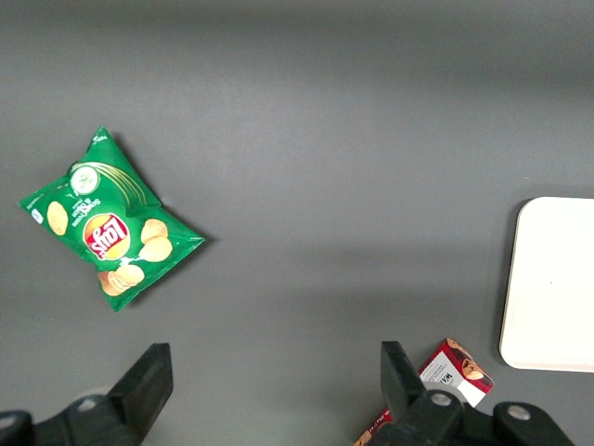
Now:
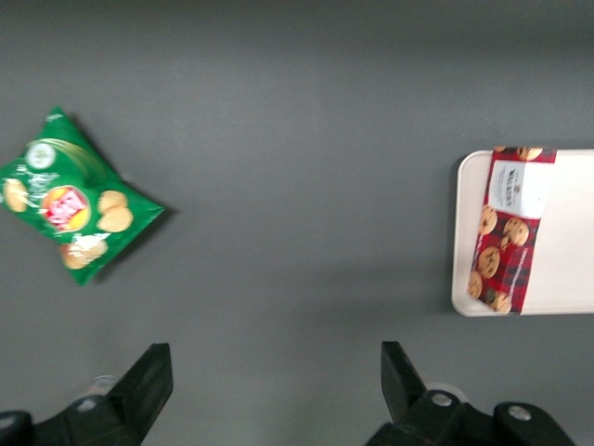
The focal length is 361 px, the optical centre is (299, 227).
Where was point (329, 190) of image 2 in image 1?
[378, 228]
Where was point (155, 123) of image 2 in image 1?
[200, 147]
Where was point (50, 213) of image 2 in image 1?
[91, 239]
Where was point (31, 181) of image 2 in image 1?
[74, 206]
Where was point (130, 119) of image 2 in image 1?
[175, 142]
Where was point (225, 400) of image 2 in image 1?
[253, 434]
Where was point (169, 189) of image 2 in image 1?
[210, 216]
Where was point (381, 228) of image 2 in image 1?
[430, 270]
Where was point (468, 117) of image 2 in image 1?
[534, 158]
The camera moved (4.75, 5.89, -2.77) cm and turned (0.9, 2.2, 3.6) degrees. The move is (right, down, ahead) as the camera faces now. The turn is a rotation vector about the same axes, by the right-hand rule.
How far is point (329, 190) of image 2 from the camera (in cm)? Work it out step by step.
Same point in image 1: (378, 228)
Lens distortion: small
Corrected for the turn = (378, 228) rotated by (-0.9, -2.2, -3.6) degrees = (364, 229)
Shift in y = 229 − 190 = 39 px
Pixels from centre = 229 − 227 = 2 px
Depth = (focal length × move down − pixels from centre × move ahead) / shift = (361 × 5.89 − 2 × (-2.77)) / 39 = (2126.29 − (-5.54)) / 39 = 2131.83 / 39 = 54.7 cm
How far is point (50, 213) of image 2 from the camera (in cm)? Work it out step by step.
Same point in image 1: (91, 239)
Lens distortion: small
Corrected for the turn = (91, 239) rotated by (-0.9, -2.2, -3.6) degrees = (73, 259)
Shift in y = 259 − 213 = 46 px
Pixels from centre = 259 − 227 = 32 px
Depth = (focal length × move down − pixels from centre × move ahead) / shift = (361 × 5.89 − 32 × (-2.77)) / 46 = (2126.29 − (-88.64)) / 46 = 2214.93 / 46 = 48.2 cm
